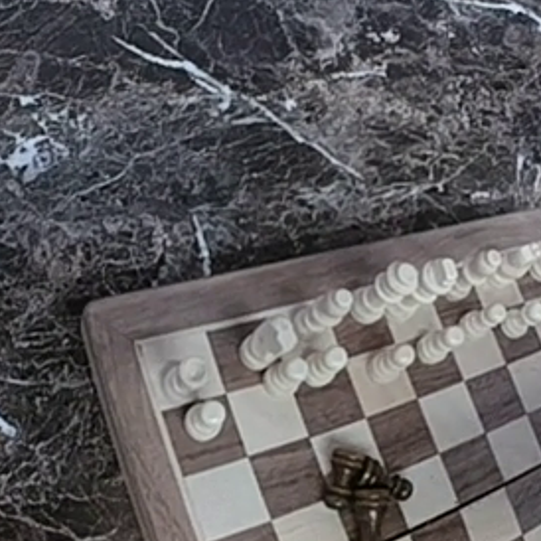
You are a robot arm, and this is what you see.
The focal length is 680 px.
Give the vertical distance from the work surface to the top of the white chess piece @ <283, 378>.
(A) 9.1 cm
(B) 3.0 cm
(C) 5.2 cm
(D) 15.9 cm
C
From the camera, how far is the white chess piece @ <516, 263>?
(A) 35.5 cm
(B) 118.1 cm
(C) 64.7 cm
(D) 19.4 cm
A
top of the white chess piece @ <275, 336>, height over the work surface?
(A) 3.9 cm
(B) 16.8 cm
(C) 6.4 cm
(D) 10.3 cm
C
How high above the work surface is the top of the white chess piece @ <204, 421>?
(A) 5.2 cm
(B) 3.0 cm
A
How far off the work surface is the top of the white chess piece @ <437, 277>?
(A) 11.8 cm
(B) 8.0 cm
B
